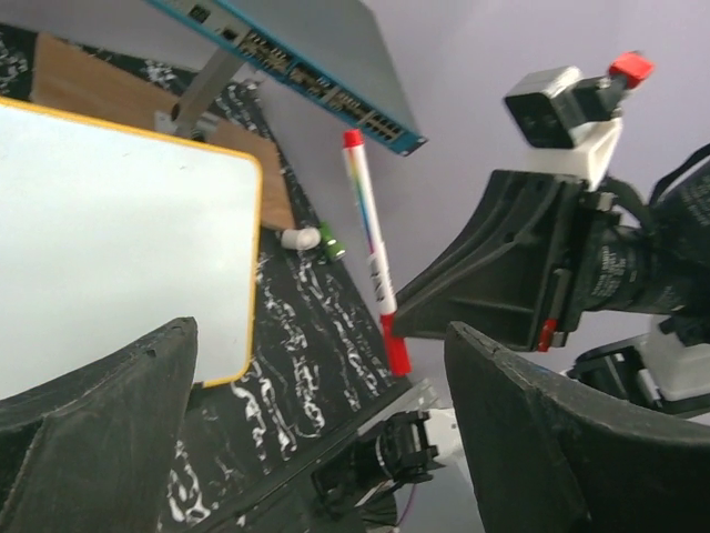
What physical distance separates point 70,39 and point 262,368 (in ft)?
1.908

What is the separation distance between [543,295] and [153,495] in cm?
22.5

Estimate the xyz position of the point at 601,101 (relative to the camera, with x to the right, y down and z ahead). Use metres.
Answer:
(0.130, -0.087, 0.261)

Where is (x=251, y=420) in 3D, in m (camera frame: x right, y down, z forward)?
(-0.135, 0.200, 0.615)

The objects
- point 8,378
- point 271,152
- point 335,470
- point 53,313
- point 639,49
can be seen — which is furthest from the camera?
point 271,152

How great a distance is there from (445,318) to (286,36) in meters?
0.386

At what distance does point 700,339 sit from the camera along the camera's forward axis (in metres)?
0.327

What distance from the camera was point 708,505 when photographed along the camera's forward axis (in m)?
0.053

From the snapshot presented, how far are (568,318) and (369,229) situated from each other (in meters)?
0.123

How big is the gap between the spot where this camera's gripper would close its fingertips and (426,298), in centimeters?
12.8

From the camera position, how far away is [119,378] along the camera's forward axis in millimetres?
92

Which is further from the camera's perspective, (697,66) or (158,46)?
(158,46)

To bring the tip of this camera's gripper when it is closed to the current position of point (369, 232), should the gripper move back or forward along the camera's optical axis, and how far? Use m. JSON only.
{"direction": "forward", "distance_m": 0.101}

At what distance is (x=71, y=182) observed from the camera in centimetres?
41.7

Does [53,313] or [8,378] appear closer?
[8,378]

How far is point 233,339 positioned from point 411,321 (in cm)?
36.8

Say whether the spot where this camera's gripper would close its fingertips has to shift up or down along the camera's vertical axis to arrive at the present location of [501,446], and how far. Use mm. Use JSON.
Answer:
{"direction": "down", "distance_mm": 18}

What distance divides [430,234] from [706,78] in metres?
0.453

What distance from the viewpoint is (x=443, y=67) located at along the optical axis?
0.855m

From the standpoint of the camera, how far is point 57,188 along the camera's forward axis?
0.407 metres

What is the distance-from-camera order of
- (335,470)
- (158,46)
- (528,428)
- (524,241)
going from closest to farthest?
1. (528,428)
2. (524,241)
3. (335,470)
4. (158,46)

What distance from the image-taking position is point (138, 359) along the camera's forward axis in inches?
4.06

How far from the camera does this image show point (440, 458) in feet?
2.004

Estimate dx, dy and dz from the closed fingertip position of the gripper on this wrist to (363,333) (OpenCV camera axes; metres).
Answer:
(0.026, 0.106, 0.748)

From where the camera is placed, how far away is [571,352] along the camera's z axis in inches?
31.81

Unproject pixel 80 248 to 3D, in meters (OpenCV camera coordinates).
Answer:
(-0.255, -0.017, 0.428)
